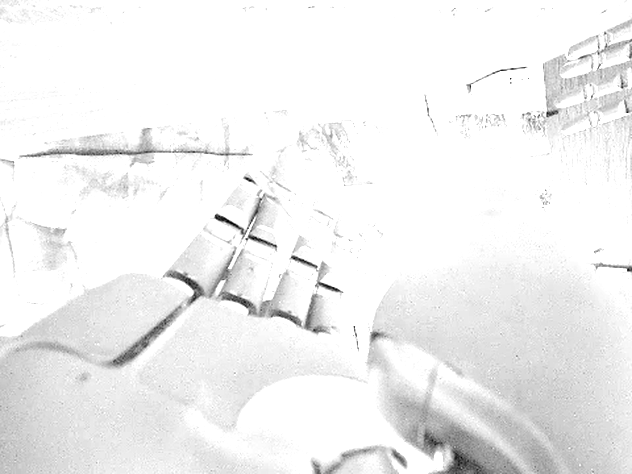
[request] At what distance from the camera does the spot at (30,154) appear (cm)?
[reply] 36.3 cm
